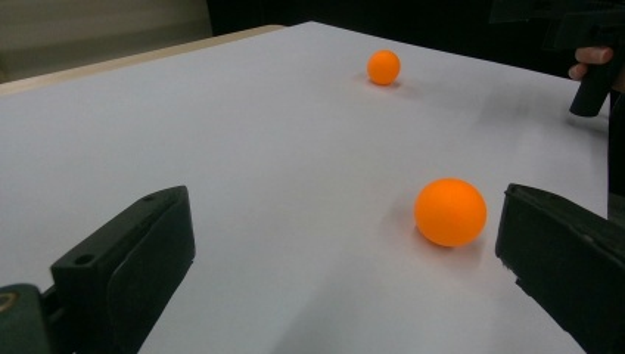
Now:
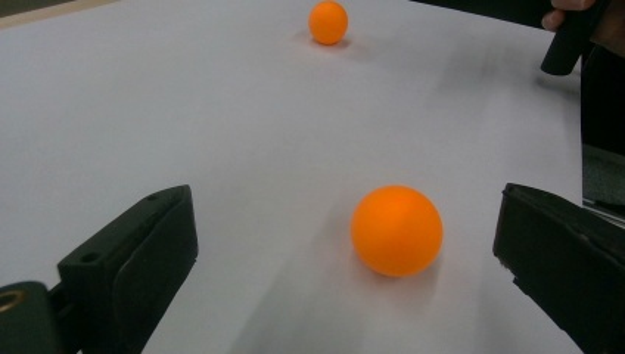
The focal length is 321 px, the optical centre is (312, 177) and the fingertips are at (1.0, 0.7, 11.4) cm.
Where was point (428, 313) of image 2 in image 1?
[475, 277]
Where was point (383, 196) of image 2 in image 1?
[441, 185]
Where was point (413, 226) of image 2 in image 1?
[465, 207]
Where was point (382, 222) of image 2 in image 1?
[440, 203]
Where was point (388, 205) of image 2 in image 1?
[445, 191]
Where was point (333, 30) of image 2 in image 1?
[388, 73]
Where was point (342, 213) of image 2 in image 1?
[402, 203]
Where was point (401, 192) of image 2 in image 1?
[455, 182]
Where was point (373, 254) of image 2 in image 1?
[432, 228]
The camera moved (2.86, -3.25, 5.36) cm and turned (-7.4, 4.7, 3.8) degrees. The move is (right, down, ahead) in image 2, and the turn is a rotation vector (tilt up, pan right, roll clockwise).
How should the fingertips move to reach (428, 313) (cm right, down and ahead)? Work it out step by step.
Same point in image 1: (475, 277)
Lens distortion: small
Without the rotation = (475, 277) rotated by (7.4, -4.7, -3.8) degrees = (444, 221)
Disparity in y = 221 − 313 = -92 px
Pixels from centre = 221 − 177 = 44 px
Depth = (focal length × move down − pixels from centre × move ahead) ÷ disparity = (321 × (-3.25) − 44 × 5.36) ÷ (-92) = (-1043.25 − 235.84) ÷ (-92) = -1279.09 ÷ (-92) = 13.9 cm
Right of the camera = (x − centre x) × depth ÷ focal length = (428 − 312) × 13.9 ÷ 321 = 5.0 cm
Down from the camera = (y − centre y) × depth ÷ focal length = (313 − 177) × 13.9 ÷ 321 = 5.9 cm
From the fingertips = (right, down, depth) − fingertips = (5.0, 5.9, 13.9) − (1.0, 0.7, 11.4) = (4.0, 5.2, 2.5) cm
Between the fingers? no
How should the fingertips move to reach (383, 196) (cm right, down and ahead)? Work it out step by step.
Same point in image 1: (441, 185)
Lens distortion: small
Without the rotation = (441, 185) rotated by (7.4, -4.7, -3.8) degrees = (411, 136)
Disparity in y = 136 − 196 = -60 px
Pixels from centre = 136 − 177 = -41 px
Depth = (focal length × move down − pixels from centre × move ahead) ÷ disparity = (321 × (-3.25) − (-41) × 5.36) ÷ (-60) = (-1043.25 − (-219.76)) ÷ (-60) = -823.49 ÷ (-60) = 13.7 cm
Right of the camera = (x − centre x) × depth ÷ focal length = (383 − 312) × 13.7 ÷ 321 = 3.0 cm
Down from the camera = (y − centre y) × depth ÷ focal length = (196 − 177) × 13.7 ÷ 321 = 0.8 cm
From the fingertips = (right, down, depth) − fingertips = (3.0, 0.8, 13.7) − (1.0, 0.7, 11.4) = (2.0, 0.1, 2.3) cm
Between the fingers? no
